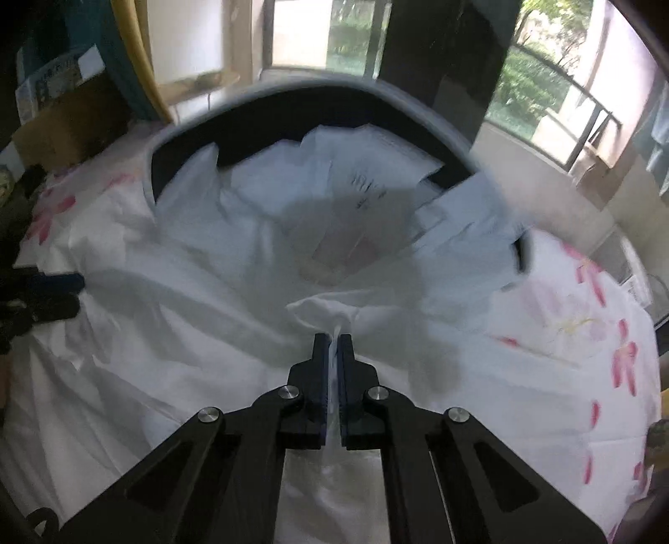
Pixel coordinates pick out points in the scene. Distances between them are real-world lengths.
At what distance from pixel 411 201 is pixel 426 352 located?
0.279 ft

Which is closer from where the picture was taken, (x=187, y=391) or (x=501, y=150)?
(x=187, y=391)

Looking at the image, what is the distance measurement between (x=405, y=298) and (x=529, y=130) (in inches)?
70.46

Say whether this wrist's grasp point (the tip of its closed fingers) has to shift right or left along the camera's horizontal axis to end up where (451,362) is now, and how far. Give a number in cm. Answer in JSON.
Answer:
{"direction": "right", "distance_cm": 6.6}

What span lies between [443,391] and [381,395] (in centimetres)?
6.5

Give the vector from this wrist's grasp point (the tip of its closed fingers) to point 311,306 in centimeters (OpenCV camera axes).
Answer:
(-1.2, -2.1, 0.7)

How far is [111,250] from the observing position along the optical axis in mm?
153

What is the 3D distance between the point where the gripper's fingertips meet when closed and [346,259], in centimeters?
5.8

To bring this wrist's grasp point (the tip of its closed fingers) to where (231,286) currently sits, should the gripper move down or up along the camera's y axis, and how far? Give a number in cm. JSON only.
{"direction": "up", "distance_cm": 3.1}

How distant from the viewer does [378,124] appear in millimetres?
142

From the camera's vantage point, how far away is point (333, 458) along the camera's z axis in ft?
0.326

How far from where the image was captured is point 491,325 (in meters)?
0.153

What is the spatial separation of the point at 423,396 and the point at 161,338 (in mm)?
146

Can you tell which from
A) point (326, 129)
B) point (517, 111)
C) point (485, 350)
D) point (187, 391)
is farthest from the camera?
point (517, 111)

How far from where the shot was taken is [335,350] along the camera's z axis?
4.70 inches

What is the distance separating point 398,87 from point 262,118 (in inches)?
6.12

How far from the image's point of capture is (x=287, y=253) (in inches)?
6.24

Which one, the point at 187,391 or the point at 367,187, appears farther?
the point at 367,187

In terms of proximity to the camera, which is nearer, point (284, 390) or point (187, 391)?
point (284, 390)

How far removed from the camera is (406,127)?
0.436ft

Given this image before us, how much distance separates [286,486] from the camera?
0.294ft

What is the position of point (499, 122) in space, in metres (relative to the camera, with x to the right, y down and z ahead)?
(1.044, -0.968, 1.137)

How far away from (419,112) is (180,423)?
0.218m

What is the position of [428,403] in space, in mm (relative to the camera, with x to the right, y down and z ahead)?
(49, 65, 115)

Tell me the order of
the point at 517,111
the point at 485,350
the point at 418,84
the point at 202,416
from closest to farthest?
the point at 202,416 < the point at 485,350 < the point at 418,84 < the point at 517,111

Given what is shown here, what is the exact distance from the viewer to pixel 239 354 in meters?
0.122

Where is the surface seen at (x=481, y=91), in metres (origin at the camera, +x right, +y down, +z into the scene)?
(0.160, -0.199, 0.188)
